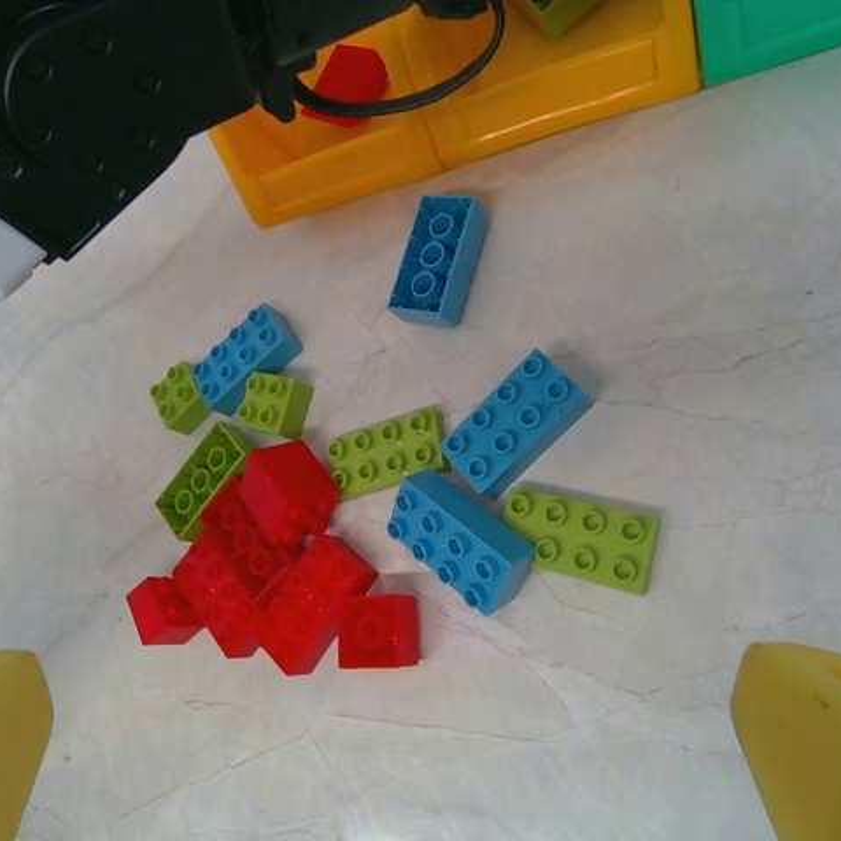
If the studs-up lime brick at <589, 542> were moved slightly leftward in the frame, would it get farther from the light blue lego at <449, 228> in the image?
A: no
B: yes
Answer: A
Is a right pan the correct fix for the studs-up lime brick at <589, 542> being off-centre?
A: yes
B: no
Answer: A
